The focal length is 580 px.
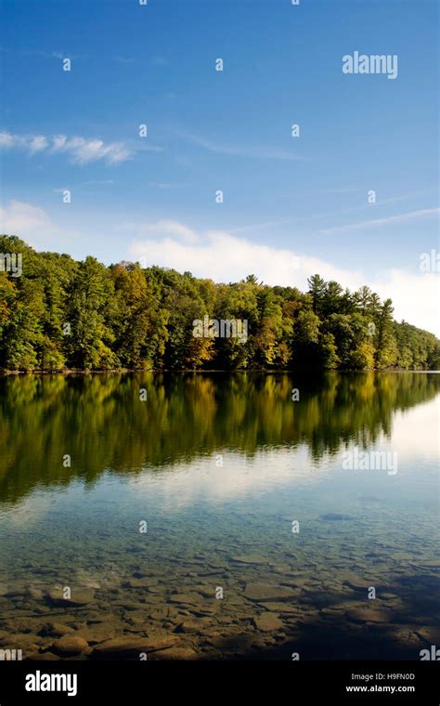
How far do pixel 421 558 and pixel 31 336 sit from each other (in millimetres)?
53139

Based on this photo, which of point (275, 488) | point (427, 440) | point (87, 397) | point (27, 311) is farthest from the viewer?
point (27, 311)

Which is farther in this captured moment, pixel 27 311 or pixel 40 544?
pixel 27 311

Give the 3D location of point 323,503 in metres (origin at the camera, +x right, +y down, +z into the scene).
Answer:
(2.58, 3.73, 14.41)

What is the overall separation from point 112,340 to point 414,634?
67669 mm

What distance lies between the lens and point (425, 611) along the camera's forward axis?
8.41m

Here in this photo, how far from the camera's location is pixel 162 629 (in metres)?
7.70

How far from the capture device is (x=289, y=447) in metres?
22.1

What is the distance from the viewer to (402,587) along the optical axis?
30.5 feet

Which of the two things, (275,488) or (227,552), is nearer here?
(227,552)

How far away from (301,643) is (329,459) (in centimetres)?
1279

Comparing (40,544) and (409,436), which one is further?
(409,436)

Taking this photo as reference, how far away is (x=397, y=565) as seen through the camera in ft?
33.7

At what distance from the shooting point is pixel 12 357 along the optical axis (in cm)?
5753

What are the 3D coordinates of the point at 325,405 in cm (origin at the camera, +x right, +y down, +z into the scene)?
(703, 350, 3862)

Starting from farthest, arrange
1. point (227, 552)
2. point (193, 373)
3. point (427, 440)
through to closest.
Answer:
1. point (193, 373)
2. point (427, 440)
3. point (227, 552)

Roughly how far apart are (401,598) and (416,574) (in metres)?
1.11

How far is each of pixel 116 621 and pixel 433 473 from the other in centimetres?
1315

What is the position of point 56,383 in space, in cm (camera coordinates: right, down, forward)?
(-1449, 267, 5119)

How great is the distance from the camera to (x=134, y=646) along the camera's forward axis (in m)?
7.27

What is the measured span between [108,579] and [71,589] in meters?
0.65

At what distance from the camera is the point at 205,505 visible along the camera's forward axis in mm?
13805

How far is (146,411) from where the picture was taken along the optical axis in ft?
104
